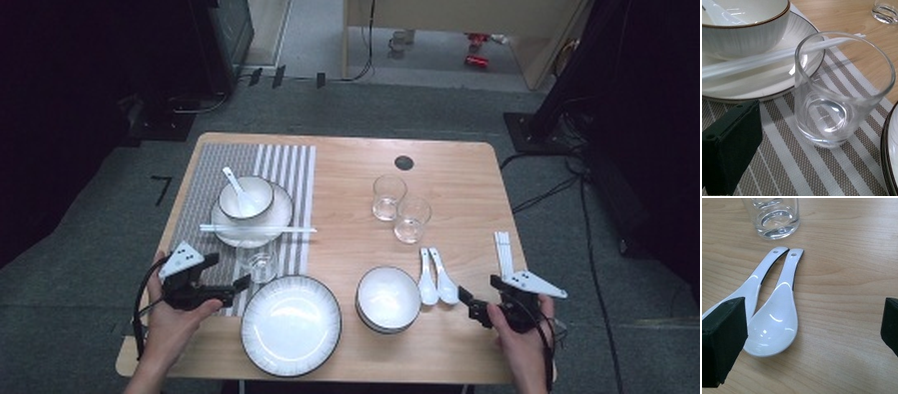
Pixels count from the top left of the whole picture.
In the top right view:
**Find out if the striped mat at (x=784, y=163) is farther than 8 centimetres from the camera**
yes

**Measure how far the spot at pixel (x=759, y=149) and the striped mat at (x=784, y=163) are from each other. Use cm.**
around 2.6 centimetres

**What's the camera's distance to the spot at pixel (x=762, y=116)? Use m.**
around 0.188 metres

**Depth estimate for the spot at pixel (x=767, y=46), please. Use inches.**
around 7.2 inches

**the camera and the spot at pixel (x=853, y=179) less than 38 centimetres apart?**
yes

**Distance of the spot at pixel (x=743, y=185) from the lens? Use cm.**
around 14.7 centimetres

